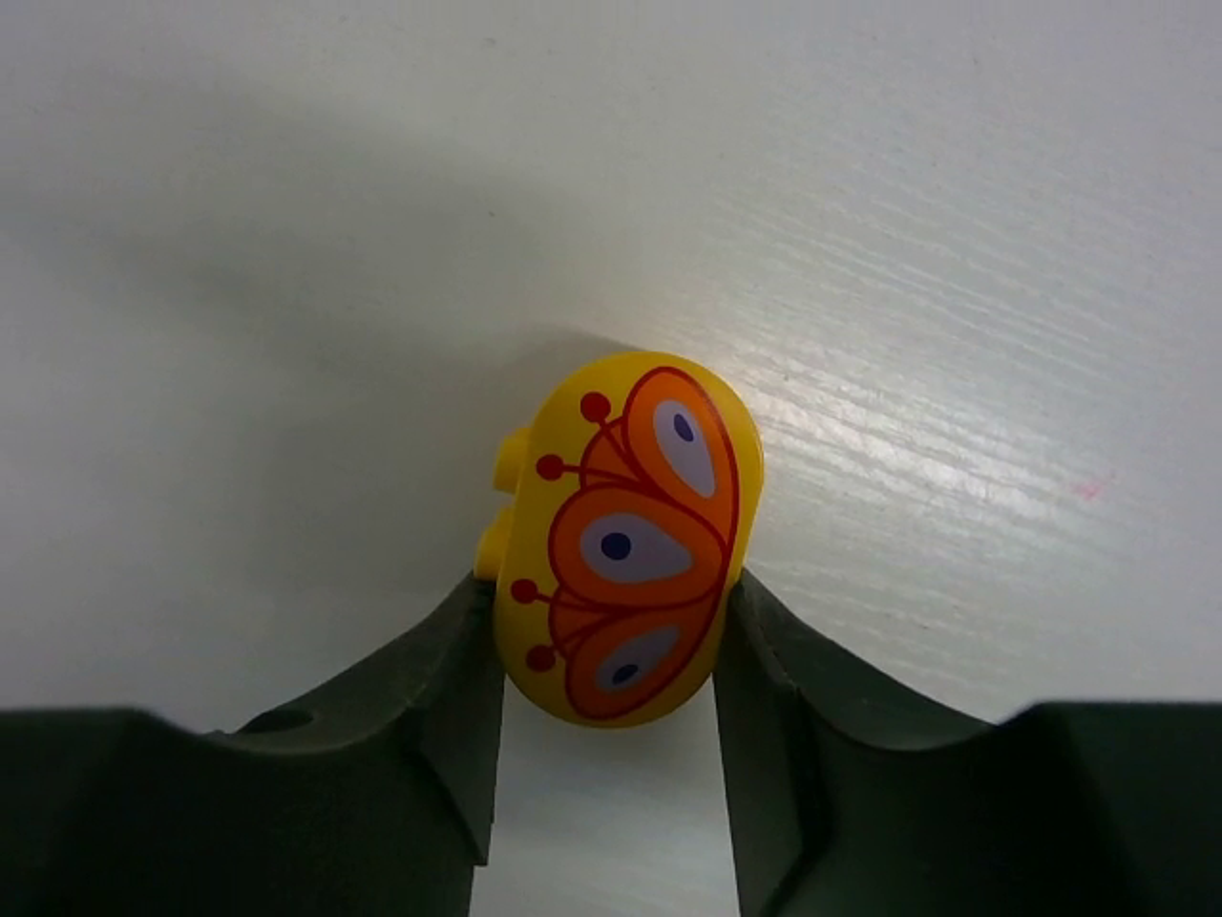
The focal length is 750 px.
**How wide does the rounded yellow lego at (634, 476) measure?**
3.6 centimetres.

**What's the physical length of the rounded yellow lego at (634, 476)?**
5.7 centimetres.

